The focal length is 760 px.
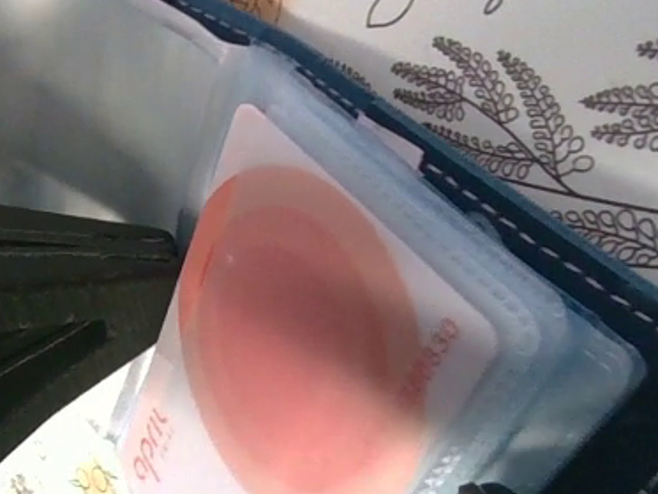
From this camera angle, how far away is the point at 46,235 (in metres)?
0.124

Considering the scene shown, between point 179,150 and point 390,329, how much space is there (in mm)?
56

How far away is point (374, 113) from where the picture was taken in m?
0.108

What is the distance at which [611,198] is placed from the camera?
93mm

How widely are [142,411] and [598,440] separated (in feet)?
0.279

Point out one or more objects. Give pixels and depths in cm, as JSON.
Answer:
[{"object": "carded sleeve", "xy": [302, 339], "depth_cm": 10.8}]

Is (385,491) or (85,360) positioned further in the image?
(85,360)

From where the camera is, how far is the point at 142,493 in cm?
14.4

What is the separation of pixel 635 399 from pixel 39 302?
0.278 feet

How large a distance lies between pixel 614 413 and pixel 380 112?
0.048 metres

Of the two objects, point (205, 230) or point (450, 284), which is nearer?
point (450, 284)

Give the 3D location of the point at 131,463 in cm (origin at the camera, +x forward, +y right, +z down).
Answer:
(14.6, -3.9, 4.3)

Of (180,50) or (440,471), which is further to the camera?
(180,50)

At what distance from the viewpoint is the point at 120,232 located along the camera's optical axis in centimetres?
13.2

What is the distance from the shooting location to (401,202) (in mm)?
95

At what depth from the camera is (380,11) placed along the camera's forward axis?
108 mm

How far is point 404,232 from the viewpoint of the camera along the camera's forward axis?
0.309ft

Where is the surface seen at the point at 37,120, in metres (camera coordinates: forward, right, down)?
(0.140, -0.056, -0.024)
